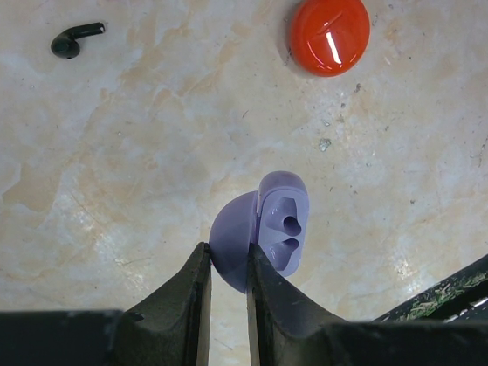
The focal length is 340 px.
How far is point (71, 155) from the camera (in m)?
0.222
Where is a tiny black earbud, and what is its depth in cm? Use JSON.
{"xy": [65, 47], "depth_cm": 19.4}
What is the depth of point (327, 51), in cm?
20.5
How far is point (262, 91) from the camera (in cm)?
22.6
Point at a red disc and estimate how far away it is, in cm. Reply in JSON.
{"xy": [330, 30], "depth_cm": 20.1}
